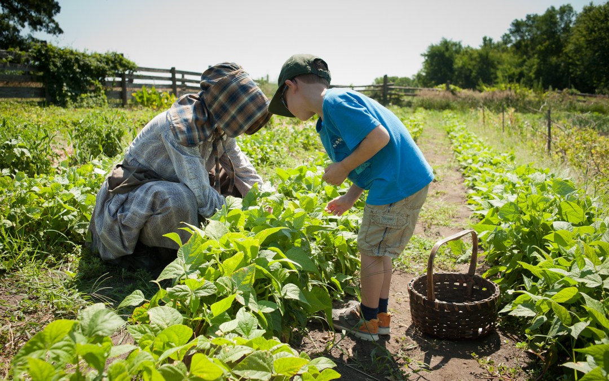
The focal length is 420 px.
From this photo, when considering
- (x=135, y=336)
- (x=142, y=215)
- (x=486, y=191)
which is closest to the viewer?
(x=135, y=336)

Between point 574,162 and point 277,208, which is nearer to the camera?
point 277,208

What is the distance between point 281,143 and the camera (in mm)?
6742

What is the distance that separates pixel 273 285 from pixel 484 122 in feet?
39.7

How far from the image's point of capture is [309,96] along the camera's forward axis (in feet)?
6.82

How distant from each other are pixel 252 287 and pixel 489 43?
243ft

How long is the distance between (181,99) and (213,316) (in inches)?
66.7

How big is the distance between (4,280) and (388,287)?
2120 millimetres

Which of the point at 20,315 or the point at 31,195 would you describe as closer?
the point at 20,315

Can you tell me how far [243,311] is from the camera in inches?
54.4

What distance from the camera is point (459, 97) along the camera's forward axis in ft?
76.0

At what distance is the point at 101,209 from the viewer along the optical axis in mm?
2561

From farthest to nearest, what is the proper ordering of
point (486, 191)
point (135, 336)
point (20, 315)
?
1. point (486, 191)
2. point (20, 315)
3. point (135, 336)

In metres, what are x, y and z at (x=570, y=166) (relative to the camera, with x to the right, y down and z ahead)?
(3.22, -0.29, 5.08)

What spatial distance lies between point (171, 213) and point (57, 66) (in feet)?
46.5

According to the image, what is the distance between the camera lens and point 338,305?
2.43 meters

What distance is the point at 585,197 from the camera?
113 inches

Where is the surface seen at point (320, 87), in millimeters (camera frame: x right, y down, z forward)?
(80, -511, 2090)

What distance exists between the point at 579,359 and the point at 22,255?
9.51ft

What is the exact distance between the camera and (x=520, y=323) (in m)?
2.20

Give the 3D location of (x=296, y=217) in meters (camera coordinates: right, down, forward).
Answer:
(-0.04, 0.13, 2.04)

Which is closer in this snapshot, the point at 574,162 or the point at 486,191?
the point at 486,191

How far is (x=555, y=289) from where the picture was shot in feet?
5.57
